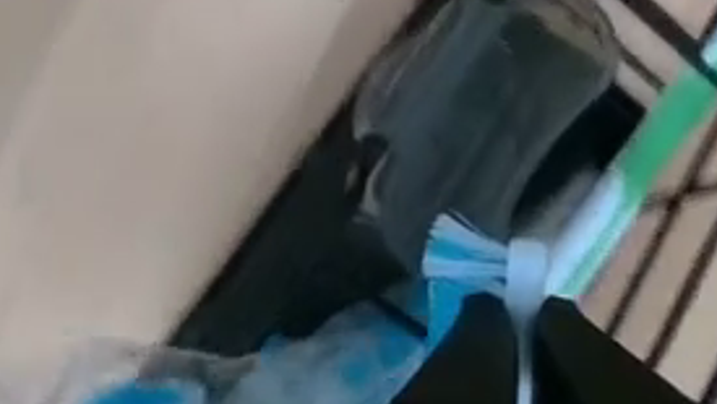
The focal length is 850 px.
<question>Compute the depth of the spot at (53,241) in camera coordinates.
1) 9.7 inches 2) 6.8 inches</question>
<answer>1) 9.7 inches</answer>
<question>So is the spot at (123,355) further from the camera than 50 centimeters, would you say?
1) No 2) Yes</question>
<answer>1) No</answer>
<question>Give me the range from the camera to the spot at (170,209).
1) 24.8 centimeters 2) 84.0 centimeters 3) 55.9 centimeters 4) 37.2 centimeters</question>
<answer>1) 24.8 centimeters</answer>
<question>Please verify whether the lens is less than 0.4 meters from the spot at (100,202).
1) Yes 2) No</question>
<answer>1) Yes</answer>
